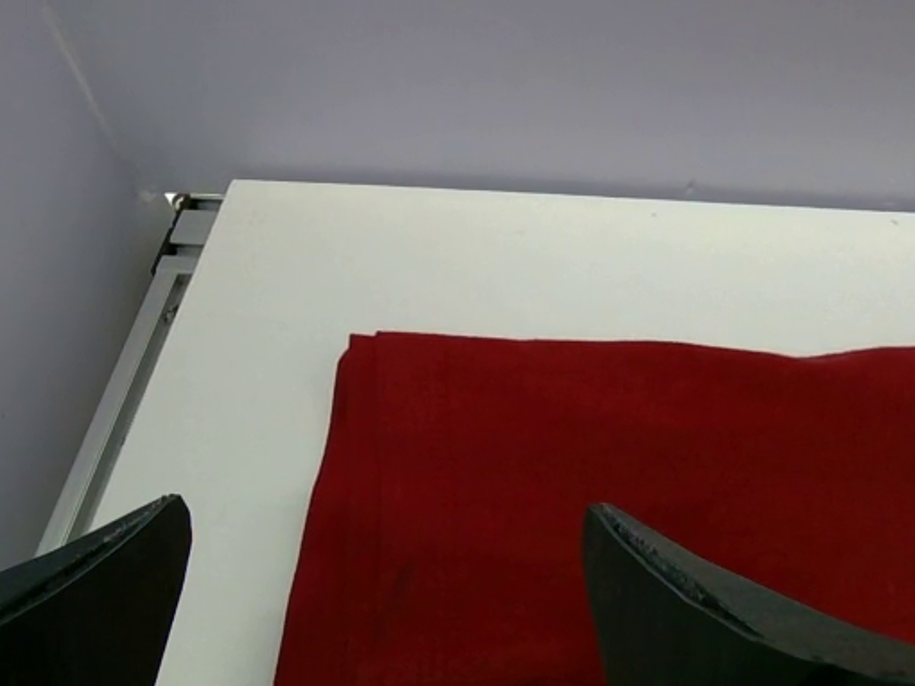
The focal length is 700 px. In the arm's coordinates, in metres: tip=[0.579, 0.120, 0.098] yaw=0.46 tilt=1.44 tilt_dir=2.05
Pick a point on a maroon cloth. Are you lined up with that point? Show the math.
Maroon cloth: pixel (826, 476)
Spot straight below the gripper: (417, 619)
Error right in the picture: about 0.130 m
Error up in the picture: about 0.043 m
Picture right, in the arm's axes = (cos(yaw), sin(yaw)) = (cos(0.46), sin(0.46)) = (0.896, 0.444)
Picture up, in the arm's axes = (-sin(yaw), cos(yaw)) = (-0.444, 0.896)
Move = error right * picture right + error up * picture up = 0.130 * (0.896, 0.444) + 0.043 * (-0.444, 0.896) = (0.097, 0.096) m
Target = tip + move = (0.579, 0.120) + (0.097, 0.096) = (0.676, 0.216) m
Length of the move = sqrt(0.097^2 + 0.096^2) = 0.136 m
Lined up (within 0.02 m)? 0.136 >= 0.02, so no
